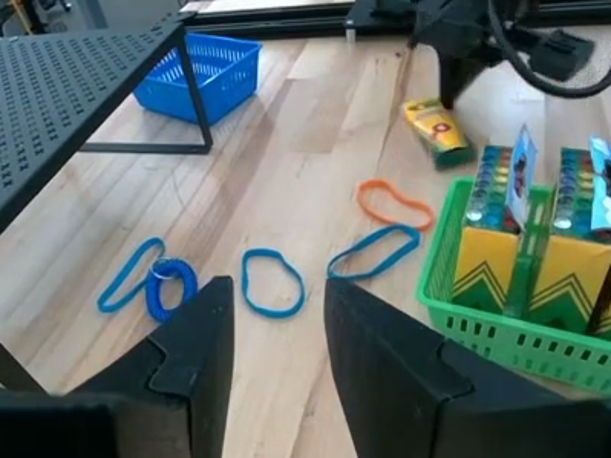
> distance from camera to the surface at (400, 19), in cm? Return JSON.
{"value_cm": 64.8}
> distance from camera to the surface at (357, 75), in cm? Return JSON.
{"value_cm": 59.4}
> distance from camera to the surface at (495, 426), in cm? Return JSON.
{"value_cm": 5.2}
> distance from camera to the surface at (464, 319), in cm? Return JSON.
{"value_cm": 27.7}
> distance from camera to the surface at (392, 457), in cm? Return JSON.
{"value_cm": 7.6}
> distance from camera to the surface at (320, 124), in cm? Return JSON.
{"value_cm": 52.6}
